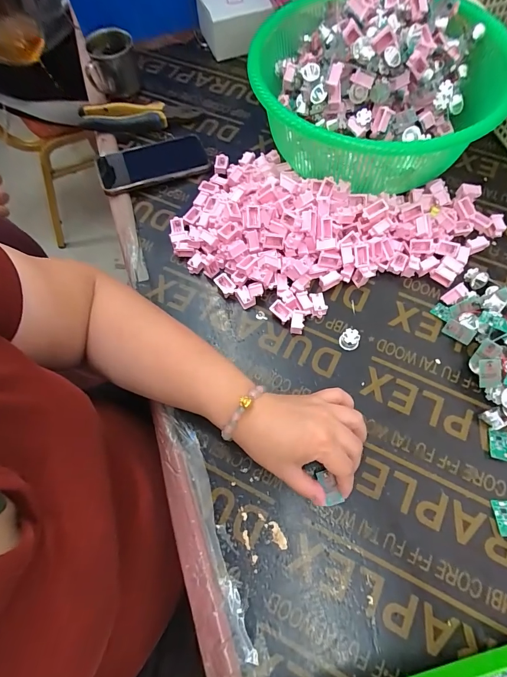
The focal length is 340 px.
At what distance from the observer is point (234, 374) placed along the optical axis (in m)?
0.345

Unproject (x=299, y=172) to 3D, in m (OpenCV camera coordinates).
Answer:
(0.068, -0.243, 0.512)

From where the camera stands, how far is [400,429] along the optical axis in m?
0.372

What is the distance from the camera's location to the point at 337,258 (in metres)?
0.433

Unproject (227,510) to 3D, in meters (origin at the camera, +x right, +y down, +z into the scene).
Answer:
(-0.027, 0.179, 0.348)

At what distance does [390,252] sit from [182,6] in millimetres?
681

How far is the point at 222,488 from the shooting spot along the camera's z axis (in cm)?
35.7

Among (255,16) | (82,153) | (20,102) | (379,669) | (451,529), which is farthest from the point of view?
(82,153)

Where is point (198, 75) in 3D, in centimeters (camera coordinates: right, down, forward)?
(-9.6, -45.5, 61.7)

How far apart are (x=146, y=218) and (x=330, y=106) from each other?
288 mm

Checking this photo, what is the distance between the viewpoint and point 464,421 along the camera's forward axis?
1.215 feet

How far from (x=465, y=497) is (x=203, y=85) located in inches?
28.26

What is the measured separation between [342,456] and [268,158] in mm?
432

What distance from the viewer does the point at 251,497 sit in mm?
352

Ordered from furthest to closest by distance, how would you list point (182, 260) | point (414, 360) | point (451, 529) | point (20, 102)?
1. point (20, 102)
2. point (182, 260)
3. point (414, 360)
4. point (451, 529)

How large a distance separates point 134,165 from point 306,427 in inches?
22.71

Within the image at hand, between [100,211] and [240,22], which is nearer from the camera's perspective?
[240,22]

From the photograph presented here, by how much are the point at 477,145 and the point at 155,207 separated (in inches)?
19.57

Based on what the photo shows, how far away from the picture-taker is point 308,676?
28.8 centimetres

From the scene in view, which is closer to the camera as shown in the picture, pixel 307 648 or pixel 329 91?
pixel 307 648

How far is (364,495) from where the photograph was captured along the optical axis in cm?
34.6

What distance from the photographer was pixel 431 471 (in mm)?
353

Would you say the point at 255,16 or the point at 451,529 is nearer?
the point at 451,529
